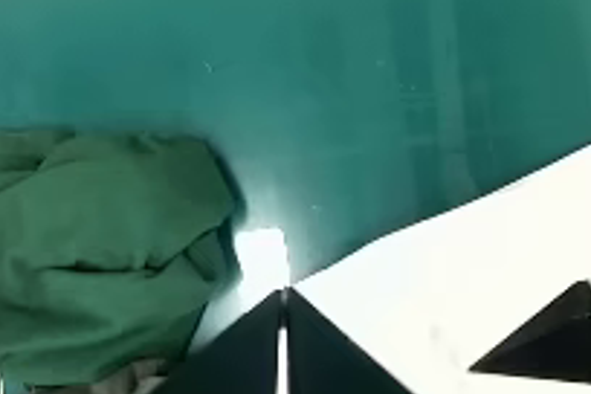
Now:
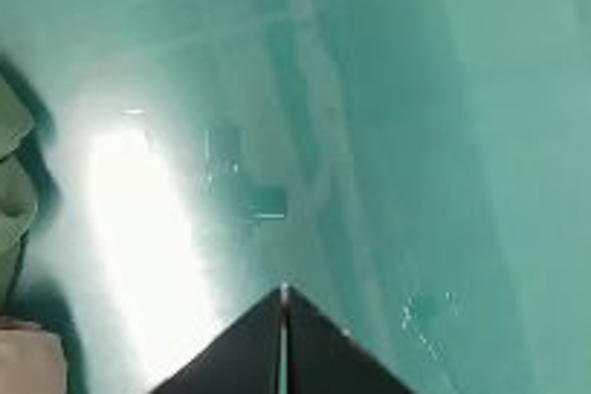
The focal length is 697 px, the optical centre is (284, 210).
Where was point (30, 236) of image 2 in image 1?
[211, 300]
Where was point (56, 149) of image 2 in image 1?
[243, 231]
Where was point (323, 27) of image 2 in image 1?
[493, 157]
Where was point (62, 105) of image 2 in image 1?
[257, 195]
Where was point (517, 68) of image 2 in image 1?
out of view
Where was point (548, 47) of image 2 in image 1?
out of view
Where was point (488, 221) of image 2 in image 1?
out of view
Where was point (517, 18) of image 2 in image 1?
out of view
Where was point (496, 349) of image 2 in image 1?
out of view
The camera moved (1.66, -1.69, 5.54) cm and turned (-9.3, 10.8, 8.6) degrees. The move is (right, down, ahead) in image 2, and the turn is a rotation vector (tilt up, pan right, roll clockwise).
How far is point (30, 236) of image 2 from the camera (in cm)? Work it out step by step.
In image 1: (211, 300)
Lens distortion: small
With the camera's turn undone = (211, 300) rotated by (9.3, -10.8, -8.6) degrees = (82, 208)
Parallax in x = 82 - 30 = 52 px
Pixels from centre = 82 - 284 = -202 px
Depth = (focal length * move right - pixels from centre * move ahead) / parallax = (697 * 1.66 - (-202) * 5.54) / 52 = (1157.02 - (-1119.08)) / 52 = 2276.1 / 52 = 43.8 cm
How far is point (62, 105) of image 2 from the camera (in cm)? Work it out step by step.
In image 1: (257, 195)
Lens distortion: small
With the camera's turn undone = (257, 195) rotated by (9.3, -10.8, -8.6) degrees = (111, 93)
Parallax in x = 111 - 62 = 49 px
Pixels from centre = 111 - 284 = -173 px
Depth = (focal length * move right - pixels from centre * move ahead) / parallax = (697 * 1.66 - (-173) * 5.54) / 49 = (1157.02 - (-958.42)) / 49 = 2115.44 / 49 = 43.2 cm
